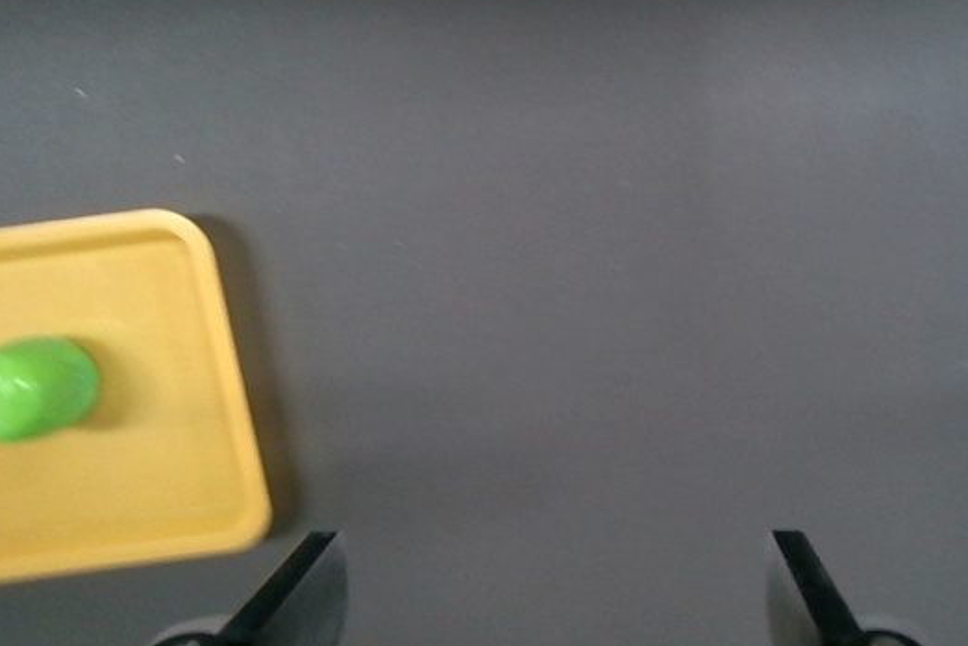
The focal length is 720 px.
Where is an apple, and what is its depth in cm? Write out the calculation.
Location: (43, 385)
Edges: (47, 337), (47, 434)
Size in pixels = 434 - 337 = 97 px
Real size: about 7.2 cm
Distance = focal length * real size / size in pixels = 720 * 7.2 / 97 = 53.4 cm
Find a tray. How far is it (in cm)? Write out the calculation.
Location: (187, 476)
Edges: (90, 216), (135, 563)
Size in pixels = sqrt((135 - 90)^2 + (563 - 216)^2) = 350 px
Real size: about 26.4 cm
Distance = focal length * real size / size in pixels = 720 * 26.4 / 350 = 54.3 cm
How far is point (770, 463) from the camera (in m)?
0.583
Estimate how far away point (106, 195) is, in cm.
52.7
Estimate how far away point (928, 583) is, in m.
0.607
